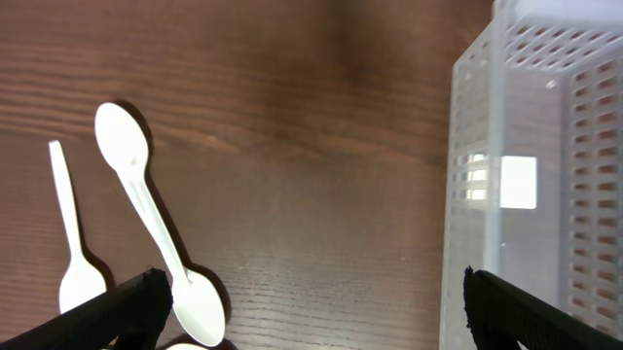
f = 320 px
(1) Which way should a virtual pan shift the view, left or right, so that the white spoon at (x=198, y=306) drifts toward the edge?
Solution: right
(2) Measuring sideways from the white spoon at (x=198, y=306), which edge of the frame, left or right, could a ruler reach only in the longest distance?
Solution: right
